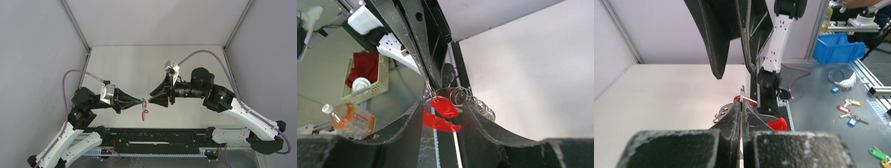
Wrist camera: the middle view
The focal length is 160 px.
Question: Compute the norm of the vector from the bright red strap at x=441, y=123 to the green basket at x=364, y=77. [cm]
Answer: 68.9 cm

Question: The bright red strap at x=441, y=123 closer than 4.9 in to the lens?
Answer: No

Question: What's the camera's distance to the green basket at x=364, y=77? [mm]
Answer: 787 mm

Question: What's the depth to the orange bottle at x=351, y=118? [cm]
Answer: 57.1 cm

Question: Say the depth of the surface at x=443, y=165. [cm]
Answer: 49.5 cm

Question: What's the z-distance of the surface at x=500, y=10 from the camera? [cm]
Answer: 72.8 cm

